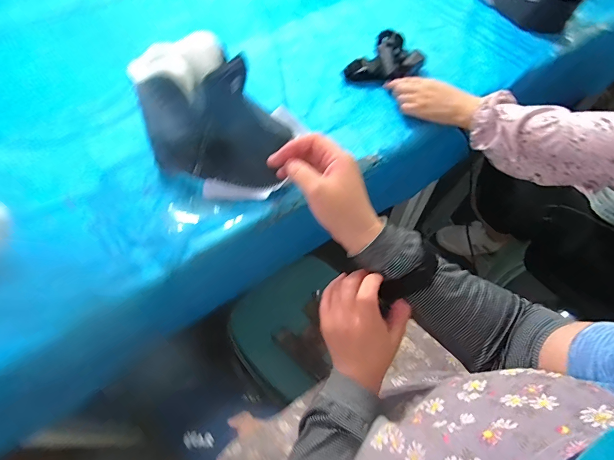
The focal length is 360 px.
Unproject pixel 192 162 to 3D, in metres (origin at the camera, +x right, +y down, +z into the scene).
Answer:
(-0.174, -0.101, 0.543)

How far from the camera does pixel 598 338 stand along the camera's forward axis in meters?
0.287

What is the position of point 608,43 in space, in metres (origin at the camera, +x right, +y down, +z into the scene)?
(0.822, -0.509, 0.992)

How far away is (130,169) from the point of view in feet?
1.914

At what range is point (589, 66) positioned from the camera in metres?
1.065

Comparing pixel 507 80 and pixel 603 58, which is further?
pixel 603 58

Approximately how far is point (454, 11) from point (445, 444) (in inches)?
36.78

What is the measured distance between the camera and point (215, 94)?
496mm

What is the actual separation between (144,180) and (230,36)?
390 mm

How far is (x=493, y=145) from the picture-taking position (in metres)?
0.570

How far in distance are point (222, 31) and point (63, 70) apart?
0.328 meters

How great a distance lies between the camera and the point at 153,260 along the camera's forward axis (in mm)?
499

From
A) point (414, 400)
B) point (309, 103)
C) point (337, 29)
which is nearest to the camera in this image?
point (414, 400)

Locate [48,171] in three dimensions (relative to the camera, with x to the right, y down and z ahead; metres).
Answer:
(-0.416, -0.094, 0.578)

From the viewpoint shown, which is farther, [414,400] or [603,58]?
[603,58]

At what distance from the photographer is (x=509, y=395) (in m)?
0.281

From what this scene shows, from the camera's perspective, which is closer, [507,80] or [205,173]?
[205,173]

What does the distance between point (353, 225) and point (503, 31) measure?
727mm

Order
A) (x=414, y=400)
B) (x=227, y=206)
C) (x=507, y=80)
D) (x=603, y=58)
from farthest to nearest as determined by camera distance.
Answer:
(x=603, y=58) > (x=507, y=80) > (x=227, y=206) > (x=414, y=400)

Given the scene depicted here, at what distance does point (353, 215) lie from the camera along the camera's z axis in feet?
1.204

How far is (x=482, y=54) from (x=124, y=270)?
81.2cm

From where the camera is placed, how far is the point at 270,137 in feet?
1.716

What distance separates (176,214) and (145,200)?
5.9cm
